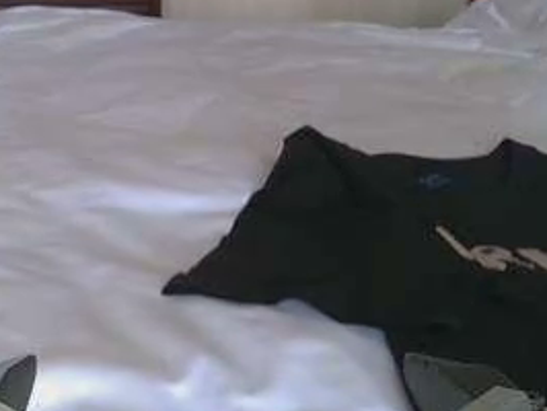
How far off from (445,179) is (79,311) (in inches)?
15.69

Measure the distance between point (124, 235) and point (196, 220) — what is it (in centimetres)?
6.1

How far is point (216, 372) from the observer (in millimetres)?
420

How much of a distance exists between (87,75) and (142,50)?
16.2 centimetres

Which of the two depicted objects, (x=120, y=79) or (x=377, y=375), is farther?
(x=120, y=79)

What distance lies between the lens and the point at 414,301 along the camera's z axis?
0.48 m

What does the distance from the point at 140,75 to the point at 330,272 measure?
630mm

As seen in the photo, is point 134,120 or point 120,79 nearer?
point 134,120

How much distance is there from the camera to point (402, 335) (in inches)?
17.96

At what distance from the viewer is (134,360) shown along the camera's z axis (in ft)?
1.39

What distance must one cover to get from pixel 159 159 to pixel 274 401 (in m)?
0.38

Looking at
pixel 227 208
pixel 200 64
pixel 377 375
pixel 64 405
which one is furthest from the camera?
pixel 200 64

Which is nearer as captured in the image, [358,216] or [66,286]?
[66,286]

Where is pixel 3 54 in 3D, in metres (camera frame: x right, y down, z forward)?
(-0.436, -0.244, 1.264)

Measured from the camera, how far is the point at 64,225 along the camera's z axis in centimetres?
60.1

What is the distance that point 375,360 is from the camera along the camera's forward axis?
0.44 m

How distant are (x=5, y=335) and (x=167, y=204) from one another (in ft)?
0.76

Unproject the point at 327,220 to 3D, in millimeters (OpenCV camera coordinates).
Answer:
(39, 11, 610)

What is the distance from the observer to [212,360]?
430mm

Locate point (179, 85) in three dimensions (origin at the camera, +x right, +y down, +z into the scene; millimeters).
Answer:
(-118, -151, 1007)

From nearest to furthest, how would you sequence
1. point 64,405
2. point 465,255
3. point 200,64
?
point 64,405 < point 465,255 < point 200,64

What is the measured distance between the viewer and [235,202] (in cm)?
65.7

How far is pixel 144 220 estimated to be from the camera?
2.036ft
